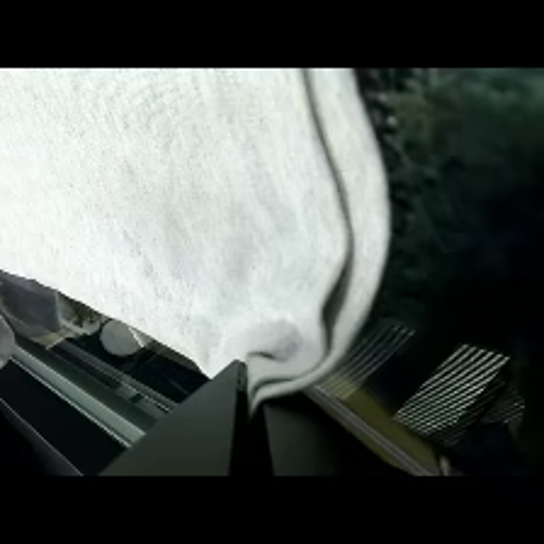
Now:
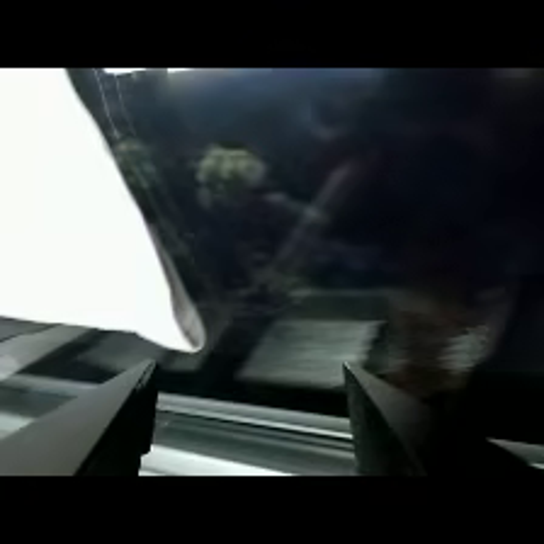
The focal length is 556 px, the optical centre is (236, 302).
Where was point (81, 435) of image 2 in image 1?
on the gripper
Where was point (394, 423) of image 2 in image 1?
on the gripper
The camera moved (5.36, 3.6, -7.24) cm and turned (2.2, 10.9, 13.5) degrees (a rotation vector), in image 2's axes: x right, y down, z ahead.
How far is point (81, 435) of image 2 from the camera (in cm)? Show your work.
Match in image 1: it moves with the camera, so can't triangulate
Estimated depth ≈ 8.0 cm
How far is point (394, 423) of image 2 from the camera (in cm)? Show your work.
Match in image 1: it moves with the camera, so can't triangulate
Estimated depth ≈ 8.7 cm
